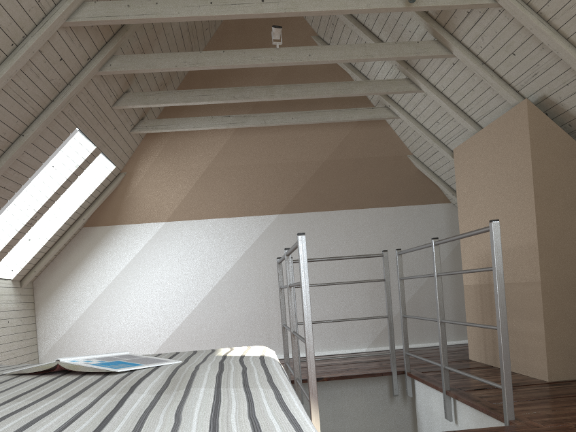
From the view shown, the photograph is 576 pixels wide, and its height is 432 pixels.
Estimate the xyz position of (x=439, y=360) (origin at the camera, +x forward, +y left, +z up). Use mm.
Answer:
(4314, -1118, -1063)

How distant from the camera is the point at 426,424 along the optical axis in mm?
3662

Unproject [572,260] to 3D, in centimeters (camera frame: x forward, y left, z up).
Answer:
(325, -155, -25)

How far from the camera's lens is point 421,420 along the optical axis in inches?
148

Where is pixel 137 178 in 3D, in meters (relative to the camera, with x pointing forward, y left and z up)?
(5.11, 1.27, 0.31)

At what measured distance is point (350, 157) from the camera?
522cm

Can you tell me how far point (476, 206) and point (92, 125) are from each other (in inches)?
102

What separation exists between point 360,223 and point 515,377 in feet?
7.74

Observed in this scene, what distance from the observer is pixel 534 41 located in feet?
10.0

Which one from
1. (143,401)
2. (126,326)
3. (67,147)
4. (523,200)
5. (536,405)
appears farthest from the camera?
(126,326)

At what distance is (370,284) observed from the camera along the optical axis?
212 inches

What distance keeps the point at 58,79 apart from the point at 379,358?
3.11m

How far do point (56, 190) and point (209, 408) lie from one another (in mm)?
3837

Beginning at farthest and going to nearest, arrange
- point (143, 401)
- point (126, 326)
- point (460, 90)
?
point (126, 326), point (460, 90), point (143, 401)

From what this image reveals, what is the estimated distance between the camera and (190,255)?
5.31m

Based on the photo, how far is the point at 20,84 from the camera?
9.59 feet

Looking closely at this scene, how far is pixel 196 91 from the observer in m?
4.05

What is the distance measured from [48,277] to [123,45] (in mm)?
2519

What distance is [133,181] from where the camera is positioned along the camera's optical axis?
5.12 meters

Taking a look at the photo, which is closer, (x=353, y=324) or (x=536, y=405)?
(x=536, y=405)

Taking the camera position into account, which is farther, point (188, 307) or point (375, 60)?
point (188, 307)

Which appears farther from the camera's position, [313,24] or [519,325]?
[313,24]

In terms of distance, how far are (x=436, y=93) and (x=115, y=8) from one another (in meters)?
2.16
